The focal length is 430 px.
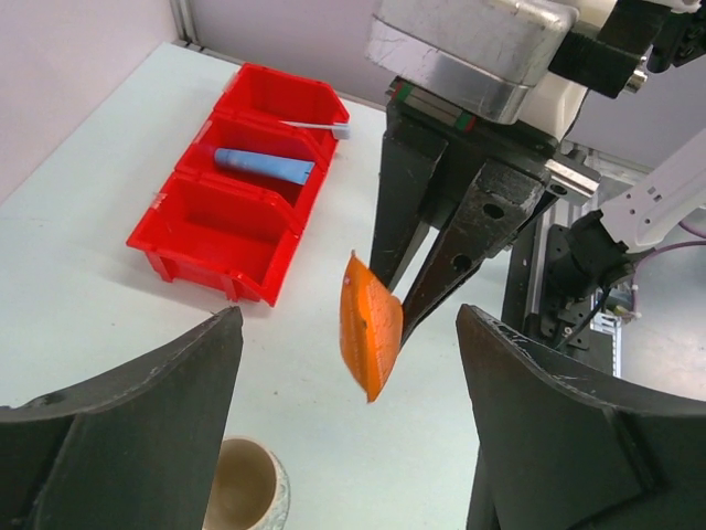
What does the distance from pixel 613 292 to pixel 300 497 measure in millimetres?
495

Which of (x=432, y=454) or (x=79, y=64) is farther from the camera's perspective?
(x=79, y=64)

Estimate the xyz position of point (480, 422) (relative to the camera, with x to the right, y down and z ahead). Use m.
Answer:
(0.035, 0.044, 0.123)

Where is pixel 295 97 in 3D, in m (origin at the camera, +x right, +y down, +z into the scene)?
(-0.100, -0.276, 0.697)

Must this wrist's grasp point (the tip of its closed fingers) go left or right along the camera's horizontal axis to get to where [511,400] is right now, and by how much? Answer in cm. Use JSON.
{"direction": "right", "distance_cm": 3.7}

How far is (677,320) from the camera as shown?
0.625 metres

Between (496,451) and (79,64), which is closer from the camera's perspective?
(496,451)

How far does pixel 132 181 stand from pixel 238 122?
0.183 meters

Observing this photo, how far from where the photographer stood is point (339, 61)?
2.640ft

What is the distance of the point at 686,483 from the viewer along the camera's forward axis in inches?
2.01

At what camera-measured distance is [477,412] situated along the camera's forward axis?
0.412ft

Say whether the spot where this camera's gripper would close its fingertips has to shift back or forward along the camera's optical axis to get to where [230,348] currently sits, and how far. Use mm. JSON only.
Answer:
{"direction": "back", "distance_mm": 19}

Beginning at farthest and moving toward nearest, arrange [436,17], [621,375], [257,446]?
[621,375] > [257,446] > [436,17]

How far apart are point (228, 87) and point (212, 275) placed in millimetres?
302

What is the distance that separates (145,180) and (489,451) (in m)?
0.653

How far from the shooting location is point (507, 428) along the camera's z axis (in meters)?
0.100

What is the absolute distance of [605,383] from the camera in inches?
3.44

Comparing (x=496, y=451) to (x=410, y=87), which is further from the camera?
(x=410, y=87)

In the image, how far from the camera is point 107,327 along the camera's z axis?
1.707 ft

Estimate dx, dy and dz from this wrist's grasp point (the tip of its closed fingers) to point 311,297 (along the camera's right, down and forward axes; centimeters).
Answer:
(-5.8, 2.1, 42.6)

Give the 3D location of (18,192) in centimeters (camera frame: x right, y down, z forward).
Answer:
(-47.4, -10.6, 59.8)

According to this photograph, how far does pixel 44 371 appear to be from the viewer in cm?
48.6

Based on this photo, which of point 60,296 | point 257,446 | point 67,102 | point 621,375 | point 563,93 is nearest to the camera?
point 563,93

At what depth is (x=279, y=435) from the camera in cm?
48.3

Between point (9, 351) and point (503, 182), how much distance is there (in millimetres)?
581

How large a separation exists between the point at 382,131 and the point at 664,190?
1.455 ft

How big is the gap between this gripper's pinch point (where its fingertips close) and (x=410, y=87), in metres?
0.084
